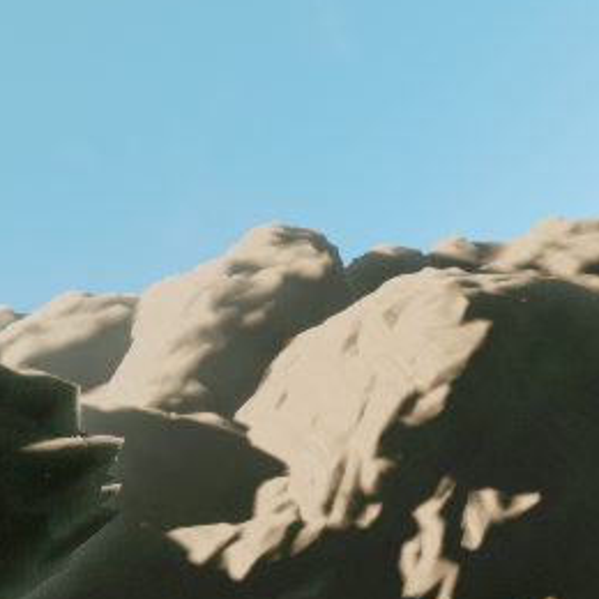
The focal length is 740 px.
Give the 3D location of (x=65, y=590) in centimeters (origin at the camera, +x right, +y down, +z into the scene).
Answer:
(-1609, 1979, 5331)

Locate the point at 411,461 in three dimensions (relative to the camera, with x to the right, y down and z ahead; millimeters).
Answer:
(7931, 11225, 53423)

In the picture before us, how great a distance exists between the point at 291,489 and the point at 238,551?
6193 millimetres

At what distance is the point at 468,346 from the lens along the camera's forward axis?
56145mm

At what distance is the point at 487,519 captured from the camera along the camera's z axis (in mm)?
50217

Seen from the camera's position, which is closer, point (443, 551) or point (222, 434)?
point (443, 551)

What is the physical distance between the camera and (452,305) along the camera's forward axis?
6055 cm

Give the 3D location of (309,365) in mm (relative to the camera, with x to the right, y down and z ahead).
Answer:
(948, 5504, 65878)

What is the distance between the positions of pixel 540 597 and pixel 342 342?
82.3ft

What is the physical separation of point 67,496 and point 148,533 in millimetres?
49025

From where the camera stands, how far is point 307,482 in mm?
55209

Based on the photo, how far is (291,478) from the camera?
189 feet

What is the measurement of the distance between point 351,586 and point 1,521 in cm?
4690

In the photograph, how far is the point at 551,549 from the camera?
163 feet

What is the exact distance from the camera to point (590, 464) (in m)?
53.9

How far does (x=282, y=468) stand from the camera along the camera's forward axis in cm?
6024

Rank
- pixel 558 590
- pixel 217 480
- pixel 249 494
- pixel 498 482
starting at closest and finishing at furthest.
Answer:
pixel 558 590 < pixel 498 482 < pixel 249 494 < pixel 217 480

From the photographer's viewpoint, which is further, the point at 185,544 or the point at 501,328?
the point at 501,328

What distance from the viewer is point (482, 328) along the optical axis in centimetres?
5759

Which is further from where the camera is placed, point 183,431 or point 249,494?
point 183,431

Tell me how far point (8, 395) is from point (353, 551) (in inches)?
1674

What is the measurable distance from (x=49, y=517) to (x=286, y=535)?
45618 millimetres

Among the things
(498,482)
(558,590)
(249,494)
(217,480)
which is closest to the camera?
(558,590)
